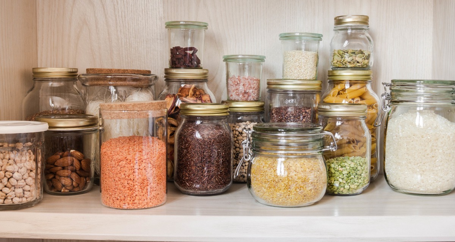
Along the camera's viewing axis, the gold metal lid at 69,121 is 98.7 cm out.
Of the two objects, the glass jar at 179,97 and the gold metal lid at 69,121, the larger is the glass jar.
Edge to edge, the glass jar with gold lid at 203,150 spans 8.6 cm.
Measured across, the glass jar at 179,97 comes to 9.5 cm.
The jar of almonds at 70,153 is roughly 8.4 cm across.
